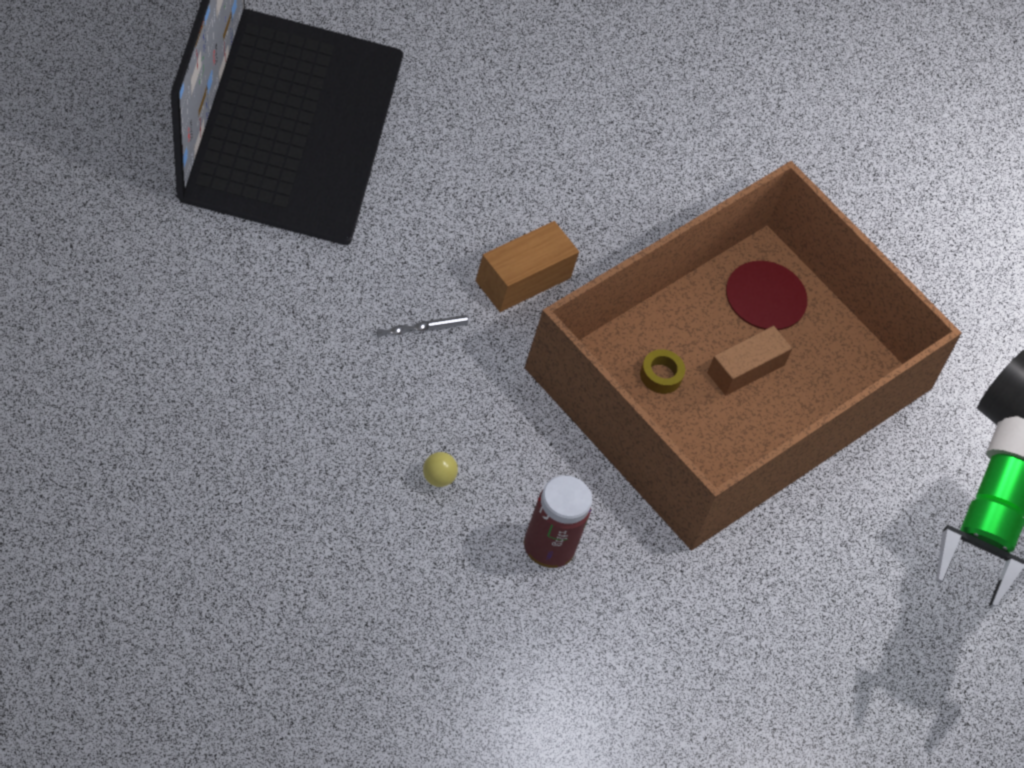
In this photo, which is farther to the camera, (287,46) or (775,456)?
(287,46)

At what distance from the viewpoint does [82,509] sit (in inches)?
129.67

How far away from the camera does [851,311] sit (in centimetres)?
363.1

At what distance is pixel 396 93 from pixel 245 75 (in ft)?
0.620

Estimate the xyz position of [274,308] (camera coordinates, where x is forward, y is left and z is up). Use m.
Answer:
(3.487, 0.277, 0.088)

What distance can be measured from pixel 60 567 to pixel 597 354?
696 mm

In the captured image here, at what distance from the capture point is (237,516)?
3.323m

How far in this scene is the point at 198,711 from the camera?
3.182 metres

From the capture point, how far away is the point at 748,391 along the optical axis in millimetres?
3538

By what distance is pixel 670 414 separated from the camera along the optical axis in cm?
350.0

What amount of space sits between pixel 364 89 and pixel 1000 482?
3.203ft

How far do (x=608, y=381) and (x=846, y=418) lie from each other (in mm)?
286

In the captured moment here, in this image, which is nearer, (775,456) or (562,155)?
(775,456)

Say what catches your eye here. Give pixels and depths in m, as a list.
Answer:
- block (527, 266): 3.518 m

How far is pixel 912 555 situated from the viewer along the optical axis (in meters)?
3.454

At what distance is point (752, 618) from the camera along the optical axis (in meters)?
3.368

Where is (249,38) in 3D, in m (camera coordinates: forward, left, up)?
(3.689, 0.324, 0.427)

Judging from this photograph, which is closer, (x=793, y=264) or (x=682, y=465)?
(x=682, y=465)
